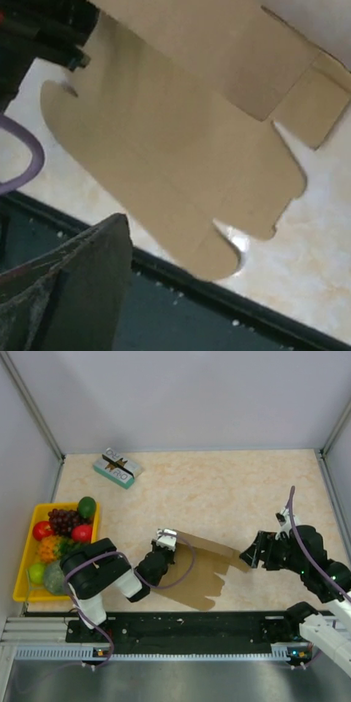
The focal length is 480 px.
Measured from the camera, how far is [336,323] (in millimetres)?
310

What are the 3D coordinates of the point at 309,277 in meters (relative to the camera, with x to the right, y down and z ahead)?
(0.092, 0.069, 0.320)

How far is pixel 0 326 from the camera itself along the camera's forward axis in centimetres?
7.6

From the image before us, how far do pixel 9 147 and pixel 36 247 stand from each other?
10.9 cm

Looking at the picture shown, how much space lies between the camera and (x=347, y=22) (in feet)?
0.95

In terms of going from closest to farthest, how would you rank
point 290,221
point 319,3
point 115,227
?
point 115,227 → point 319,3 → point 290,221

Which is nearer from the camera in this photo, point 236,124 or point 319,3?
point 319,3

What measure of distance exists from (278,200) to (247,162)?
37 millimetres

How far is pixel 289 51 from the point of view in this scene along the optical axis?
0.751ft

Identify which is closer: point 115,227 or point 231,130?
point 115,227

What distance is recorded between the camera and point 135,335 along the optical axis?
0.42m

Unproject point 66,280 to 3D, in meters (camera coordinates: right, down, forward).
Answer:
(-0.021, 0.021, 0.101)

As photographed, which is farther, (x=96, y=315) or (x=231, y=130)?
(x=231, y=130)

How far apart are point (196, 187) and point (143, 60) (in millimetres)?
115

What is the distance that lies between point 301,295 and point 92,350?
0.24 m

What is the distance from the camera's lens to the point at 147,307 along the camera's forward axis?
1.354 feet

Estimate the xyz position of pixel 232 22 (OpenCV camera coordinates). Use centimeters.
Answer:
(3.0, -7.9, 24.4)

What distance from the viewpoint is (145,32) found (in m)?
0.27

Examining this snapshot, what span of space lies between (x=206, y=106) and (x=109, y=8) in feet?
0.37

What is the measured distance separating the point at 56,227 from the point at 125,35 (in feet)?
0.64

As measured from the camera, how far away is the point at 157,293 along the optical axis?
40.6cm

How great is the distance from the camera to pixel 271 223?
336 millimetres

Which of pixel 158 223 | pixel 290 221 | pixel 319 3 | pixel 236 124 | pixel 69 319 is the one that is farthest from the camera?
pixel 158 223
